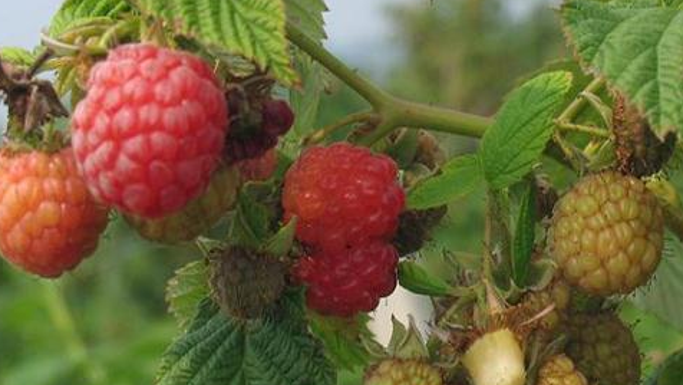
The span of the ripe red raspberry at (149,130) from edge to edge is 2.0 cm.
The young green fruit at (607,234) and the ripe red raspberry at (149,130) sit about 6.2 cm from each other.
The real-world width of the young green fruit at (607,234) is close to 1.4 cm.
